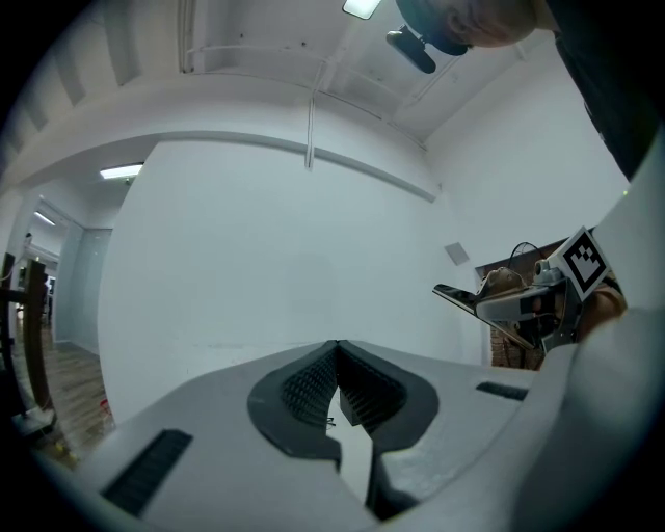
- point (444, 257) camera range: 46 inches.
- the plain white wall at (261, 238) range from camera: 26 inches.
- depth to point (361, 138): 43 inches.
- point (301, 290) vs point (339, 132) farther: Point (339, 132).
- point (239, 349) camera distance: 21 inches.
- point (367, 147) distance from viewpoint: 43 inches.
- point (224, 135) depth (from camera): 27 inches.
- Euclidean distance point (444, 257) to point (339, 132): 52 inches.
